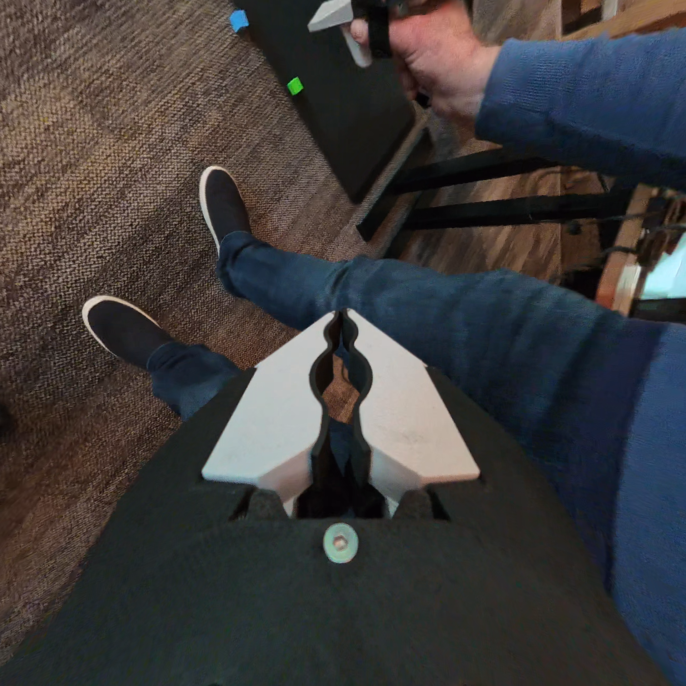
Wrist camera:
Next, the distance between the spot at (6, 663) and the spot at (197, 152). Measure in cm. Tell me briefly.
126.2 cm or so.
What's nearer the camera in this picture, the spot at (197, 152) or the spot at (345, 215)? Answer in a sentence.
The spot at (197, 152) is nearer the lens.
Depth to the spot at (462, 152), please. Measure in cm. Tell me briefly.
Looks like 144.9 cm.
I'm trying to figure out how much farther back the spot at (437, 58) is than the spot at (579, 313). Any idea, in cm? Tell me briefly.
4.6 cm behind.
In this picture, how far from the camera is the spot at (236, 30), in cm? Answer in a sentence.
That's 67.6 cm.
I'm checking: the spot at (6, 663) further than 28 cm from the camera? Answer yes or no.
yes
